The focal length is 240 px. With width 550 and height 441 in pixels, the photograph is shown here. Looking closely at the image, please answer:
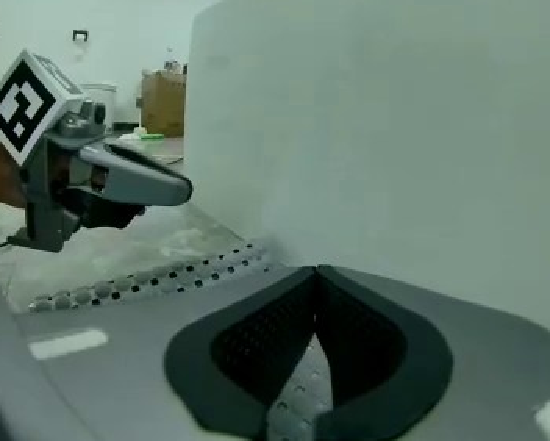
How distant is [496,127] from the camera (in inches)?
6.11

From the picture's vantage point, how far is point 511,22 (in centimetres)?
9.9

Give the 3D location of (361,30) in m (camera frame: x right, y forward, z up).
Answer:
(0.103, 0.215, 0.233)

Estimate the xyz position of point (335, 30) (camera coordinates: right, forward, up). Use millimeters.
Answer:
(74, 239, 252)

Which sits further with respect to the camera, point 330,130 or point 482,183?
point 330,130

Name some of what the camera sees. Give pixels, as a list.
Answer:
- mat [125,283]

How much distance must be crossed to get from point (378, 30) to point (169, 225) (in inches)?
22.89

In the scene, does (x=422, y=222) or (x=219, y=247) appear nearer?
(x=422, y=222)

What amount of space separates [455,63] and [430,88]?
0.127 ft

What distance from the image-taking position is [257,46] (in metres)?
0.352

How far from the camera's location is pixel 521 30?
9.6cm

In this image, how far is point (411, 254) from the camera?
0.271 meters

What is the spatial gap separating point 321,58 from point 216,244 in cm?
41.5

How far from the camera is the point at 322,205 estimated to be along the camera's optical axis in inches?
13.75

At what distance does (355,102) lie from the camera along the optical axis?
0.257 meters

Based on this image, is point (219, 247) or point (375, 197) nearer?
point (375, 197)

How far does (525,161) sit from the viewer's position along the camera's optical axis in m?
0.145

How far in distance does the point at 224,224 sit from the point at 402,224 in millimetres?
423
